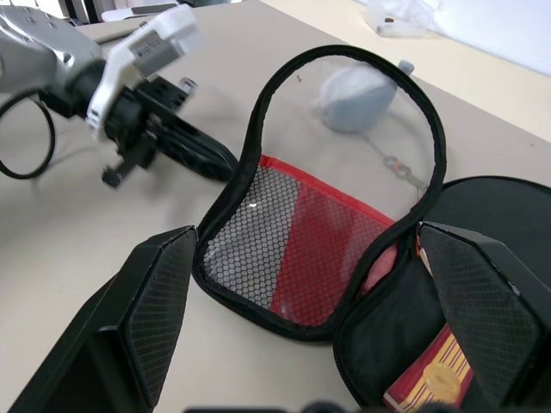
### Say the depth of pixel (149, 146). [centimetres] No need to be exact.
26 cm.

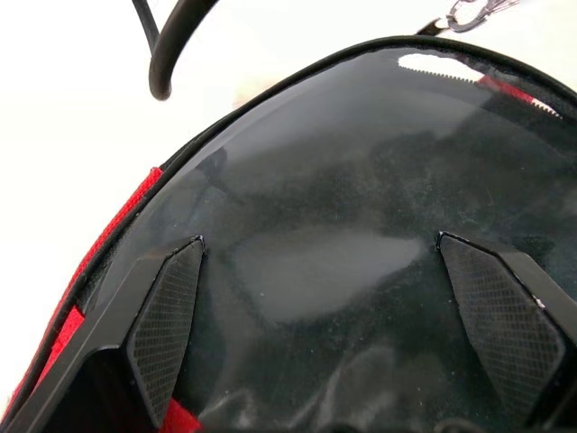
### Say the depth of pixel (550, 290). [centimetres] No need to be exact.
7 cm.

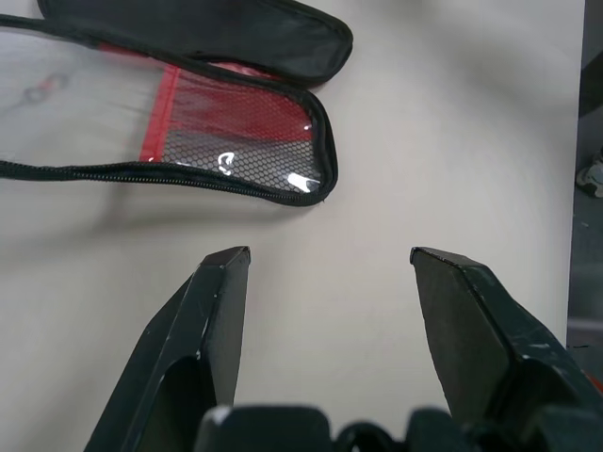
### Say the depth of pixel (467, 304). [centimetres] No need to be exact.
7 cm.

